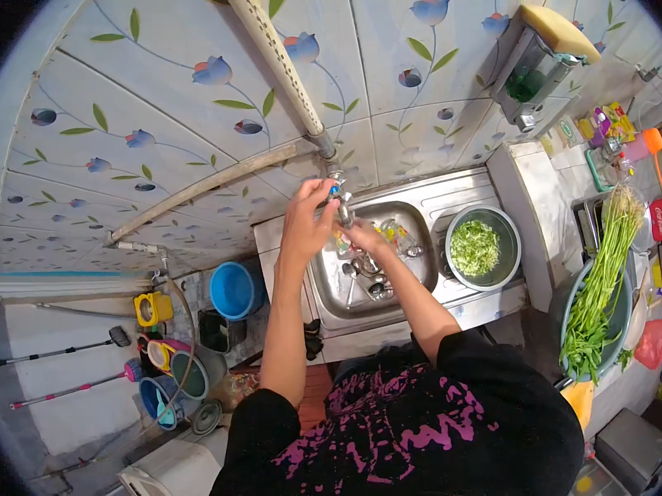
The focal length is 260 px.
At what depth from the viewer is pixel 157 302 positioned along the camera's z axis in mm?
1532

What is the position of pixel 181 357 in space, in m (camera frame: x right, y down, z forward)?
(-0.962, 0.682, 1.306)

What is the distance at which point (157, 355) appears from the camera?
149.8 cm

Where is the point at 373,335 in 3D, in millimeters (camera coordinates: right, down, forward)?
(127, 264, 729)

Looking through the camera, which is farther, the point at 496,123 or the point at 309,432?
the point at 496,123

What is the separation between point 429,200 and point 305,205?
50.1cm

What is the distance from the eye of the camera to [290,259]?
378 mm

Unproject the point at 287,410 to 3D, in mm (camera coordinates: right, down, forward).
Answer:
(-163, 571, 757)

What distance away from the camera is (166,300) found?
163.6 centimetres

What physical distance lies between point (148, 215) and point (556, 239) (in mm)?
1019

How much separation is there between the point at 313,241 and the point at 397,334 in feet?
1.636

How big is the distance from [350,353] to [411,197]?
20.14 inches

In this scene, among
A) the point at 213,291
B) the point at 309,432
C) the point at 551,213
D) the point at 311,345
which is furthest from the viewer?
the point at 213,291

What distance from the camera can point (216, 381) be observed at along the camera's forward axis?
5.057 feet

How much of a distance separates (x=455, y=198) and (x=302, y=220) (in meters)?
0.574

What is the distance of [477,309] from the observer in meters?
0.666

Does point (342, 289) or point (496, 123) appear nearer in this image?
point (496, 123)

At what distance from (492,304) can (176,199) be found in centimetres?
88.5

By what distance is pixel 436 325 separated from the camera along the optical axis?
38.6 centimetres

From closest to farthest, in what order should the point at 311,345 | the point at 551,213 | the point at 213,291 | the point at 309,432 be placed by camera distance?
1. the point at 309,432
2. the point at 551,213
3. the point at 311,345
4. the point at 213,291

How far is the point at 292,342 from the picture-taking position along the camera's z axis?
0.381 meters

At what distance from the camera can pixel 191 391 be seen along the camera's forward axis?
1.305m
